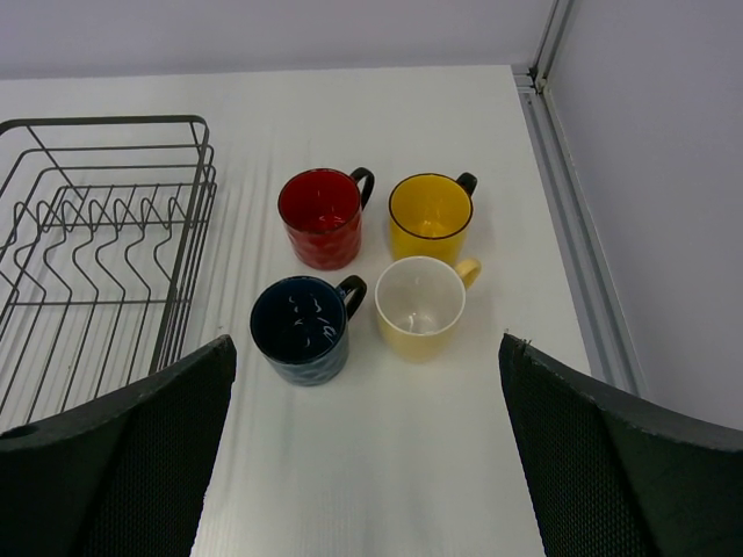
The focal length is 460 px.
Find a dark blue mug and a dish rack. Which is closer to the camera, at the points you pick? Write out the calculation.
Dark blue mug: at (300, 316), depth ≈ 46.2 cm
Dish rack: at (107, 197), depth ≈ 59.6 cm
Depths: 46.2 < 59.6
Answer: dark blue mug
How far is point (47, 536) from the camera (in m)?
0.065
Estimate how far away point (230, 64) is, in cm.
72.6
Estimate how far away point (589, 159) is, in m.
0.609
